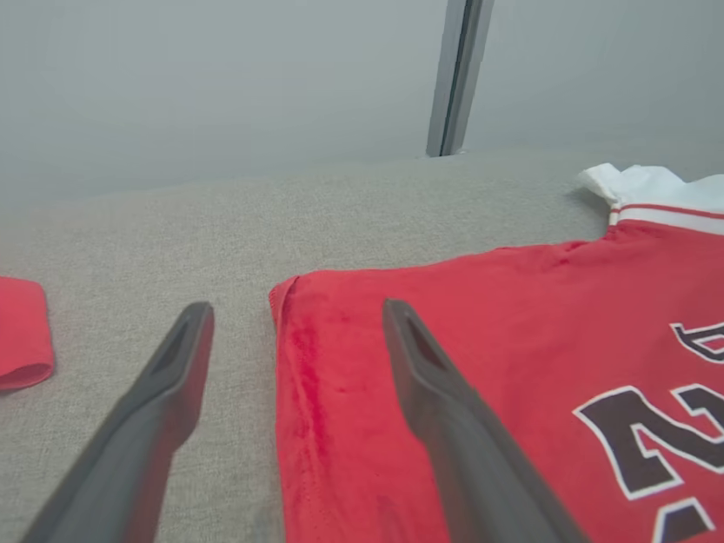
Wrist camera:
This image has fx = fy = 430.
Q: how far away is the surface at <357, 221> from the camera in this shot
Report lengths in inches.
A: It's 12.6 inches away.
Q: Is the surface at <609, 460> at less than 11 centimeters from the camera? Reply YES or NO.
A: NO
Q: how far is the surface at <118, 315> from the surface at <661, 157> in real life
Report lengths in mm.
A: I'd say 527 millimeters.
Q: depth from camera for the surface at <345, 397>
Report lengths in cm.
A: Approximately 19.0 centimeters.
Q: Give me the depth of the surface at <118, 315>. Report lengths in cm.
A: That's 22.9 centimeters.
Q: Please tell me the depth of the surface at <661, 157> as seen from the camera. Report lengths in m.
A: Its depth is about 0.471 meters.
